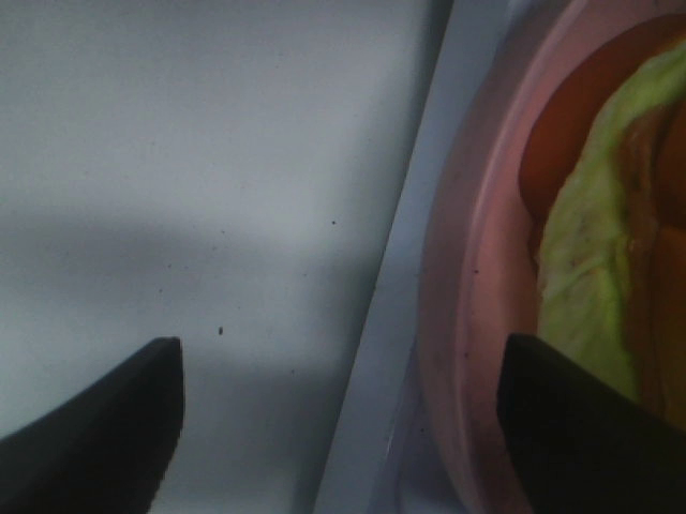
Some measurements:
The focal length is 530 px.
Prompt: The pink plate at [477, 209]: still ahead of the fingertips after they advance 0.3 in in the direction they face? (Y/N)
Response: Y.

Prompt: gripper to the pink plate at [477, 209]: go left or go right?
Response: Right.

